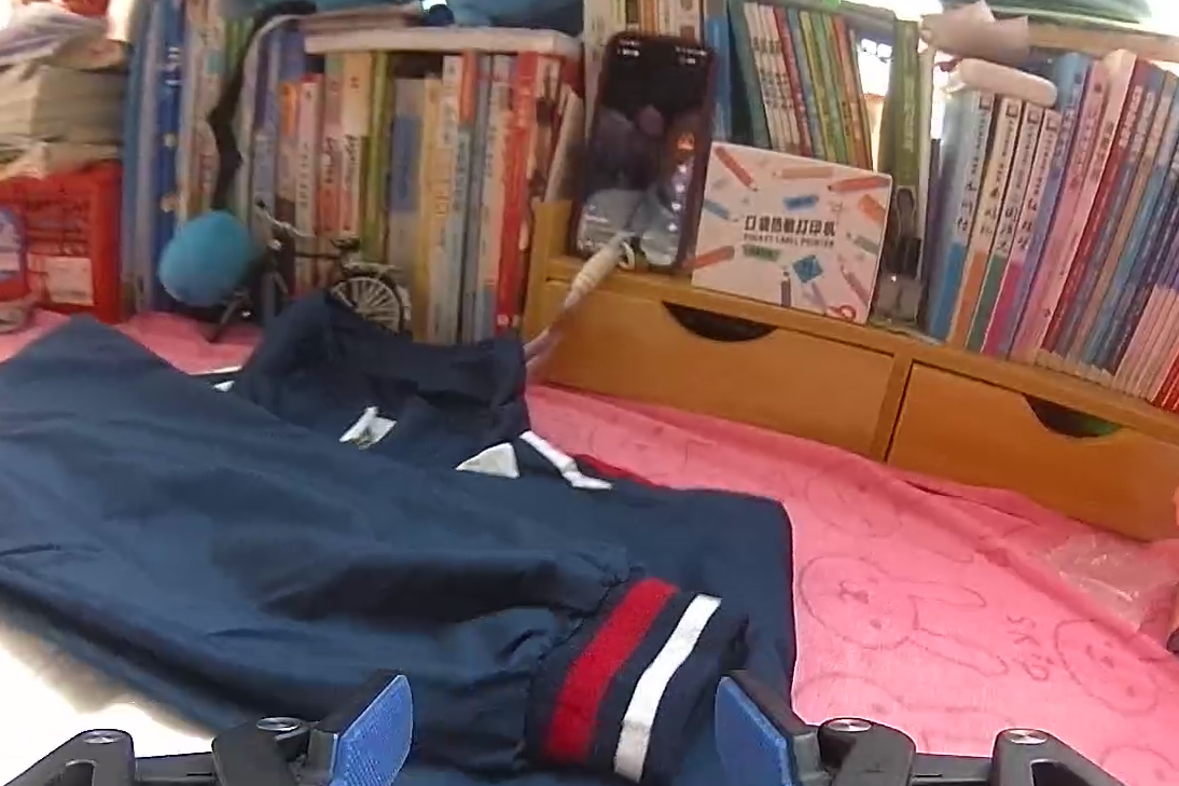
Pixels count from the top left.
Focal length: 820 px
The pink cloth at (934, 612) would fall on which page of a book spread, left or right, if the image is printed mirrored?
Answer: Left.
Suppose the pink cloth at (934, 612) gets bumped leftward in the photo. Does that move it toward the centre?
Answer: Yes.
